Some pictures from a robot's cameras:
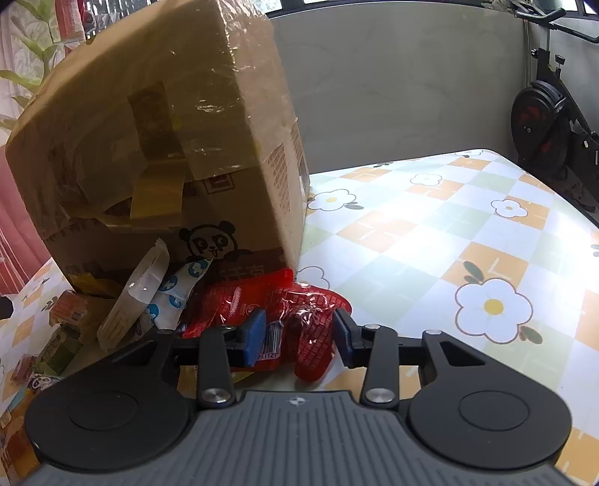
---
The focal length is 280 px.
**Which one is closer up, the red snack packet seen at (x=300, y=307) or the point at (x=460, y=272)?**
red snack packet seen at (x=300, y=307)

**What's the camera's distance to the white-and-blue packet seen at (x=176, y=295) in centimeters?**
17.2

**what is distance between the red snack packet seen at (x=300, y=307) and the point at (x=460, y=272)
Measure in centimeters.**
12.5

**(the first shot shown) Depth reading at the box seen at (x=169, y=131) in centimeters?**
15.1

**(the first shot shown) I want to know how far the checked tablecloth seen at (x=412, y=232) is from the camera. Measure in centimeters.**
23.6

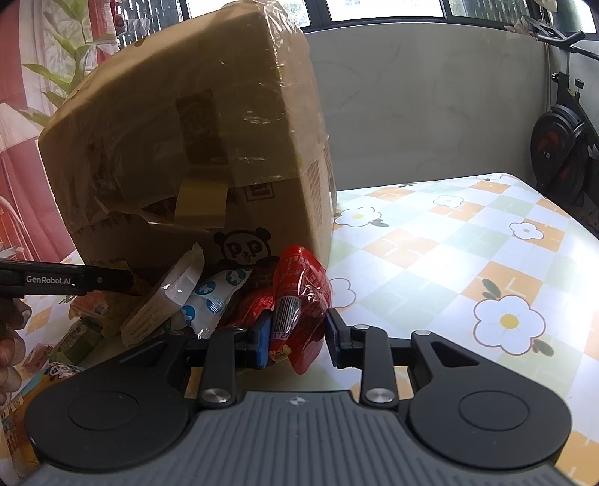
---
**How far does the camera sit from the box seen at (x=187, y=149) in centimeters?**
17.5

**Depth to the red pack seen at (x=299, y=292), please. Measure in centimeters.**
13.5

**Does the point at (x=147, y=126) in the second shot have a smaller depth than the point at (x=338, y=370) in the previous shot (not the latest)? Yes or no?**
No.

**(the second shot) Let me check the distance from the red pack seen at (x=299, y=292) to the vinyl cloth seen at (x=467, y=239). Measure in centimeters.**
19.9

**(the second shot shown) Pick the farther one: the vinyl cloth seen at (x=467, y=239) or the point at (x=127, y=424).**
vinyl cloth seen at (x=467, y=239)

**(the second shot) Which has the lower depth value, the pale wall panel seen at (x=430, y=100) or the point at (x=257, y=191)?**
point at (x=257, y=191)

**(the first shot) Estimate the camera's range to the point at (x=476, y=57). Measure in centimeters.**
100.1

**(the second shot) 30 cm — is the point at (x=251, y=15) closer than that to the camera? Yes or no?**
Yes.

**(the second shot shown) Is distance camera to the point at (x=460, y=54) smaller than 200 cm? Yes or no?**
Yes.

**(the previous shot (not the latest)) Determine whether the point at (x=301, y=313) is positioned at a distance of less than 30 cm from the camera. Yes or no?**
Yes.

